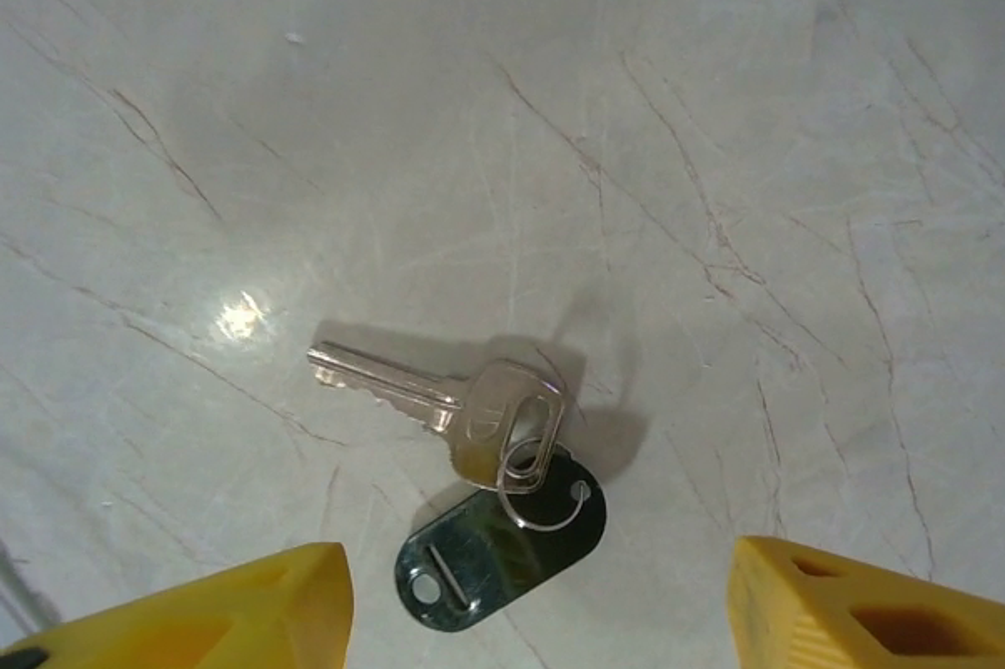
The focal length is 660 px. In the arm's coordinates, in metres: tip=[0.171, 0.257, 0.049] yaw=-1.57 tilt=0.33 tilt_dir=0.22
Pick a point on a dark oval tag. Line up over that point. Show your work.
Dark oval tag: pixel (494, 549)
Where the gripper would land: (549, 487)
Gap right in the picture ≈ -0.011 m
Gap up in the picture ≈ -0.013 m
Picture right, in the arm's axes = (cos(yaw), sin(yaw)) = (cos(-1.57), sin(-1.57)) = (0.001, -1.000)
Picture up, in the arm's axes = (-sin(yaw), cos(yaw)) = (1.000, 0.001)
Move = gap right × picture right + gap up × picture up = -0.011 × (0.001, -1.000) + (-0.013) × (1.000, 0.001) = (-0.013, 0.011) m
Goal = tip + move = (0.171, 0.257) + (-0.013, 0.011) = (0.158, 0.268) m
Distance to move = √((-0.013)² + 0.011²) = 0.017 m
Lined up to begin with (within 0.02 m)? 0.017 < 0.02, so yes
